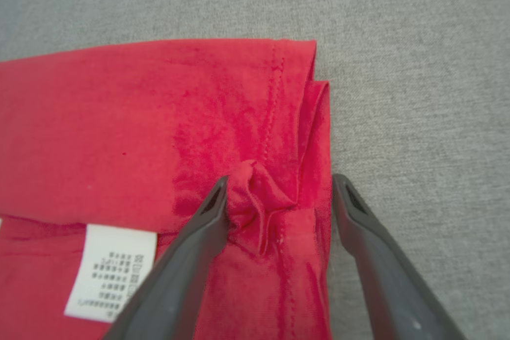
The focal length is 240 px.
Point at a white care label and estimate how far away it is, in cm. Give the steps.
Position in the image: (119, 248)
Endpoints: (99, 321), (124, 228)
Span in pixels = √((124 - 99)² + (321 - 228)²) = 96 px
True span ≈ 3.2 cm
Depth = focal length × true span / span in pixels = 240 × 3.2 / 96 = 8.0 cm
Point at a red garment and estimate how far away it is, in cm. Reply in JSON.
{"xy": [106, 129], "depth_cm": 10.4}
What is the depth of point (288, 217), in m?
0.09
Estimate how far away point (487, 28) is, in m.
0.11
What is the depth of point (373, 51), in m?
0.11
